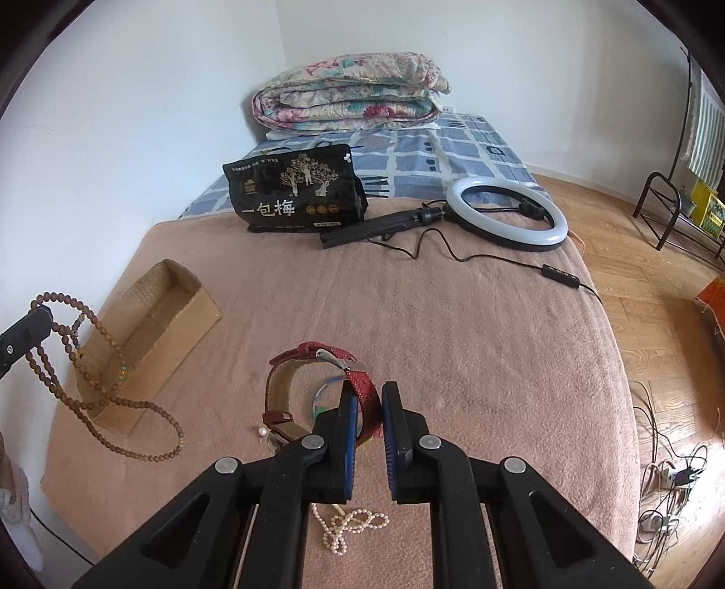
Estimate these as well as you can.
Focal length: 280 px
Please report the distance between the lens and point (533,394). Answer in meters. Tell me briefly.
Close to 0.262 metres.
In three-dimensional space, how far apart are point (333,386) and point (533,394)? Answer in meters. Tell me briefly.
Close to 0.226 metres.
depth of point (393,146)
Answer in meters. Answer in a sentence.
It's about 0.767 metres away.
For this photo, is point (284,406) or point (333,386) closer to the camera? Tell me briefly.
Point (284,406), it seems.
